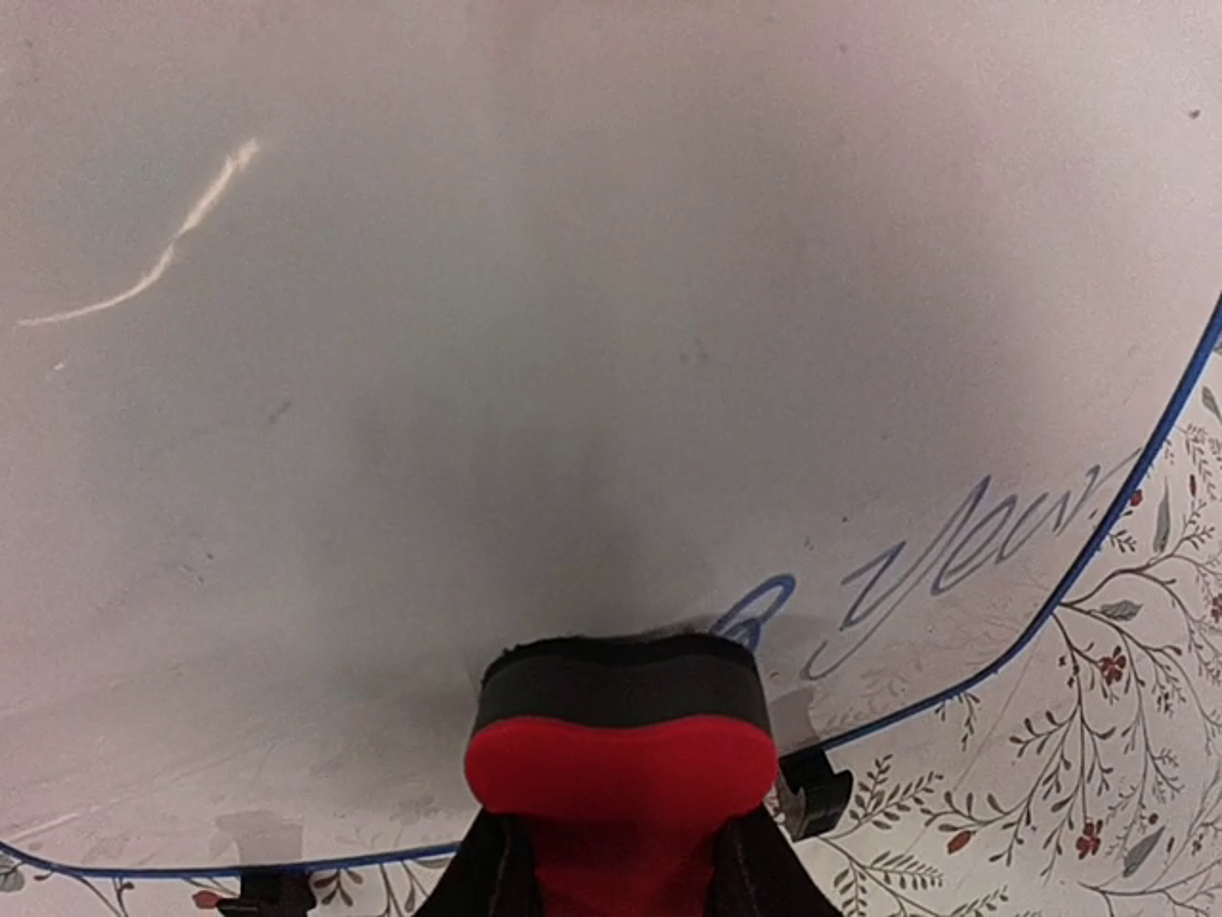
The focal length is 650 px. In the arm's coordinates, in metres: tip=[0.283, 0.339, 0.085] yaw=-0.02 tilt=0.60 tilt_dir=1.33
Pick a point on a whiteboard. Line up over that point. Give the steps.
Whiteboard: pixel (447, 333)
Going straight down, the gripper lands at: (623, 788)
Gap right in the picture ≈ -0.020 m
Gap up in the picture ≈ 0.056 m
Picture right, in the arm's axes = (cos(yaw), sin(yaw)) = (cos(-0.02), sin(-0.02)) = (1.000, -0.020)
Picture up, in the arm's axes = (-sin(yaw), cos(yaw)) = (0.020, 1.000)
Move = gap right × picture right + gap up × picture up = -0.020 × (1.000, -0.020) + 0.056 × (0.020, 1.000) = (-0.019, 0.056) m
New position = tip + move = (0.283, 0.339) + (-0.019, 0.056) = (0.264, 0.395) m
Distance to move = √((-0.019)² + 0.056²) = 0.059 m
Lined up before moving (within 0.02 m)? 0.059 ≥ 0.02, so no
